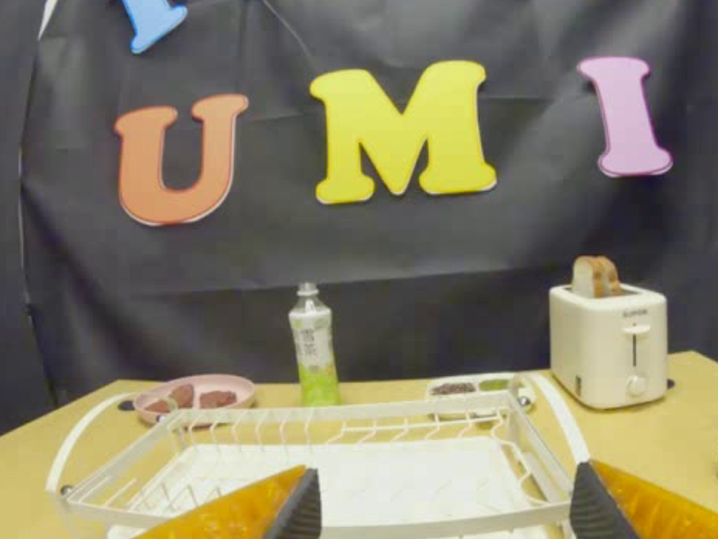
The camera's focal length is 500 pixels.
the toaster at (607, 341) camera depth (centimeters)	57.1
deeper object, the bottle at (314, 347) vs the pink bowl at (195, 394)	pink bowl
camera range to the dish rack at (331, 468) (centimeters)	49.4
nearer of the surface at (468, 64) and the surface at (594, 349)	surface at (594, 349)
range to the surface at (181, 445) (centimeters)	55.1
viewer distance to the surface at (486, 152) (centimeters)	91.0
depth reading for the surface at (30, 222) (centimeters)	98.6
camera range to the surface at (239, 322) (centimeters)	96.4
